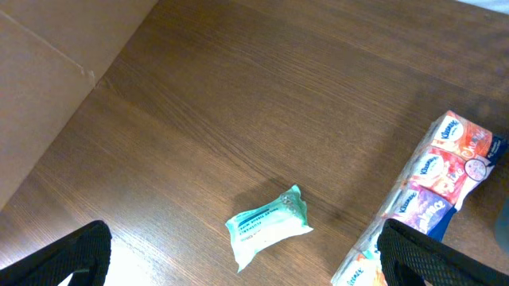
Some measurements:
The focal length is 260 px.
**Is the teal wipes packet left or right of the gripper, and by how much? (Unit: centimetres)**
right 0.7 centimeters

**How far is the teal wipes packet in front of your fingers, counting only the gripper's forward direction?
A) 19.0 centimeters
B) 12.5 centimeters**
A

